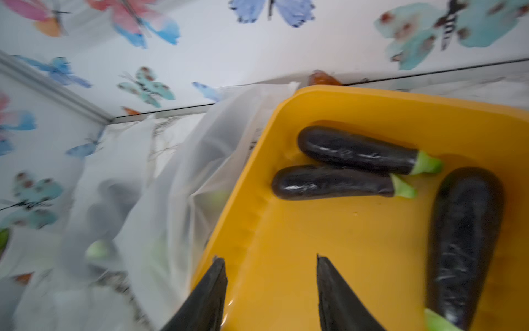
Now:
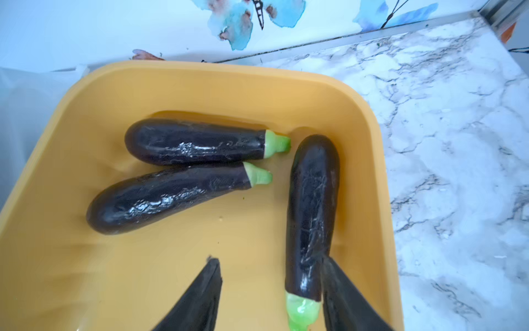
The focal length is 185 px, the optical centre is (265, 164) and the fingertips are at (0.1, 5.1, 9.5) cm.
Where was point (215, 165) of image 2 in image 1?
[365, 171]
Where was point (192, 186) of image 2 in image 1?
[346, 182]
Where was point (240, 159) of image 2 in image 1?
[385, 170]
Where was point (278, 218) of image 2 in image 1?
[417, 232]
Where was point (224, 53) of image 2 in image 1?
[388, 72]
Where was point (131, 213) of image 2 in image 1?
[301, 188]
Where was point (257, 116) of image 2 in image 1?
[411, 136]
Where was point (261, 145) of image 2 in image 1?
[410, 163]
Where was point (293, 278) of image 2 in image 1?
[435, 299]
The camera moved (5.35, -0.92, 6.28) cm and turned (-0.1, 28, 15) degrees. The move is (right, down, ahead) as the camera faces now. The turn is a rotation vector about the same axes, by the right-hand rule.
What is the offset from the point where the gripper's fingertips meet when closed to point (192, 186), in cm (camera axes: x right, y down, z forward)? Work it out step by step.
Match in image 1: (346, 182)
Lens distortion: small
Without the rotation = (346, 182) rotated by (0.1, -28, -15) degrees = (254, 172)
Shift in x = 254 - 192 = 62 px
Pixels from centre = 254 - 265 = -11 px
Depth = (focal length * move right - pixels from centre * move ahead) / shift = (185 * 5.35 - (-11) * 6.28) / 62 = (989.75 - (-69.08)) / 62 = 1058.83 / 62 = 17.1 cm
Right of the camera = (x - centre x) * depth / focal length = (192 - 265) * 17.1 / 185 = -6.7 cm
Down from the camera = (y - centre y) * depth / focal length = (186 - 164) * 17.1 / 185 = 2.0 cm
Offset = (right, down, depth) - fingertips = (-6.7, 2.0, 17.1) - (0.1, 5.1, 9.5) = (-6.8, -3.1, 7.6) cm
If I closed now, would that point be between the fingertips? no
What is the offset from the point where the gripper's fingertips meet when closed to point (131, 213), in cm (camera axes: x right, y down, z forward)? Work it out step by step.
Match in image 1: (301, 188)
Lens distortion: small
Without the rotation = (301, 188) rotated by (0.1, -28, -15) degrees = (215, 190)
Shift in x = 215 - 131 = 84 px
Pixels from centre = 215 - 265 = -50 px
Depth = (focal length * move right - pixels from centre * move ahead) / shift = (185 * 5.35 - (-50) * 6.28) / 84 = (989.75 - (-314)) / 84 = 1303.75 / 84 = 15.5 cm
Right of the camera ≈ -11.3 cm
Down from the camera ≈ 3.8 cm
Offset = (right, down, depth) - fingertips = (-11.3, 3.8, 15.5) - (0.1, 5.1, 9.5) = (-11.4, -1.3, 6.0) cm
If I closed now, would that point be between the fingertips? no
